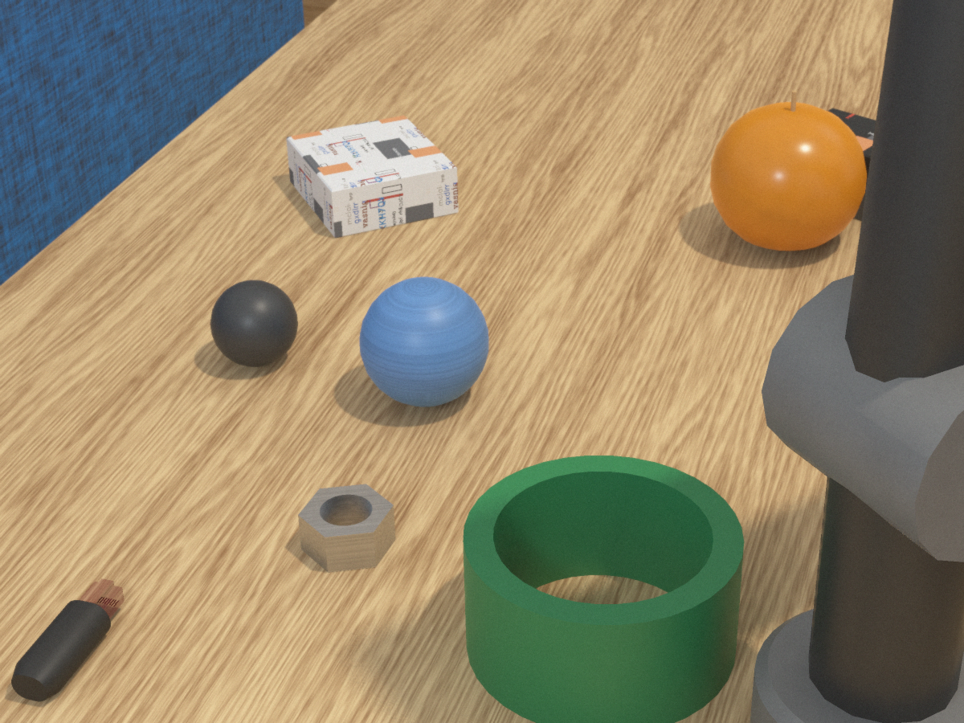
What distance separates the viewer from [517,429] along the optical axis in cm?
72.7

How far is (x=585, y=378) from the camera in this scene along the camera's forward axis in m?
0.761

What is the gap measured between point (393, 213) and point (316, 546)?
29.0 cm

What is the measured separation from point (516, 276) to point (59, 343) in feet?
0.740

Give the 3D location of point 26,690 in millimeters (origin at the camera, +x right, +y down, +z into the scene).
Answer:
(-158, 114, 582)

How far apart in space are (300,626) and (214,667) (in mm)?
36

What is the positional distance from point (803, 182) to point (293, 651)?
0.362m

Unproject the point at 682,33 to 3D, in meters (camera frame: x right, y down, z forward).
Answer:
(0.136, -0.222, 1.139)

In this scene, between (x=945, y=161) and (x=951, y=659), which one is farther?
(x=951, y=659)

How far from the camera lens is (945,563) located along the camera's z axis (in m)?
0.487

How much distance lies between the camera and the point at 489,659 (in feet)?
1.888

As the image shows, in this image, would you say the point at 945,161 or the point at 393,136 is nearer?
the point at 945,161

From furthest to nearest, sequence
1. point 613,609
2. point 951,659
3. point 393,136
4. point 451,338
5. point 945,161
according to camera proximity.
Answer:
1. point 393,136
2. point 451,338
3. point 613,609
4. point 951,659
5. point 945,161

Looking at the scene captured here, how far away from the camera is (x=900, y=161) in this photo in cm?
43.4

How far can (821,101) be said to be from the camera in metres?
1.032

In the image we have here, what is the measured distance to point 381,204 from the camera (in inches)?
34.92

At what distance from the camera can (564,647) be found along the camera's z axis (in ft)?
1.800

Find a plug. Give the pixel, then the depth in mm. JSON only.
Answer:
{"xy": [67, 642], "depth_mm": 591}
